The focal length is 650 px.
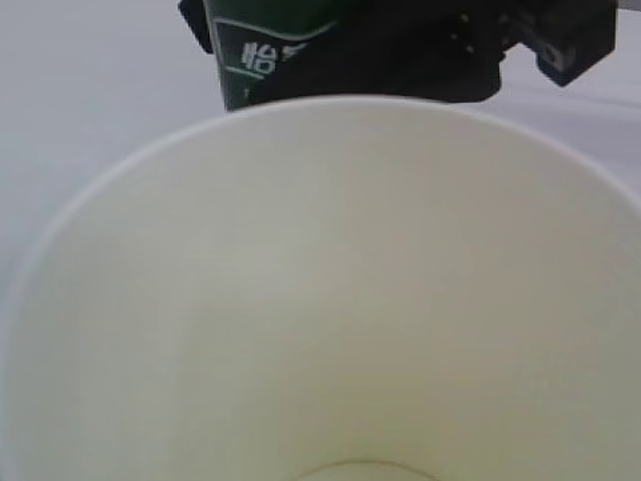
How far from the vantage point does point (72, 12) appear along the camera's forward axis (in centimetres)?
48.0

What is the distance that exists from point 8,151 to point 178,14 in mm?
201

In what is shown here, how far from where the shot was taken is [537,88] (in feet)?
1.41

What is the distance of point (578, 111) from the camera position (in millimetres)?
408

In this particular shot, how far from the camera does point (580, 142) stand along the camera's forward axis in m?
0.38

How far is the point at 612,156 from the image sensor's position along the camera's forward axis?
0.37 m

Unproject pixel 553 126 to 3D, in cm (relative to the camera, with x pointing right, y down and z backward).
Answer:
(14.1, -6.9, -39.1)

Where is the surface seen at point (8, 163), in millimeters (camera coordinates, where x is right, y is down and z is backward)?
(-156, -39, -335)

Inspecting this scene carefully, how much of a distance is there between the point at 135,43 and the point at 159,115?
0.332 ft

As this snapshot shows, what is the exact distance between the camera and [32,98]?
1.261ft

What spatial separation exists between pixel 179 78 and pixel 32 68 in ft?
0.30

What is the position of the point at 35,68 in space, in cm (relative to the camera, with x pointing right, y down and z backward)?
(-17.8, -10.7, -41.3)

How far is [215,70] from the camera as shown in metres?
0.42

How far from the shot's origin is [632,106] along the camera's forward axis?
1.365ft

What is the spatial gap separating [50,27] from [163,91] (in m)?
0.12

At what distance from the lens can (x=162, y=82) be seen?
40.8cm
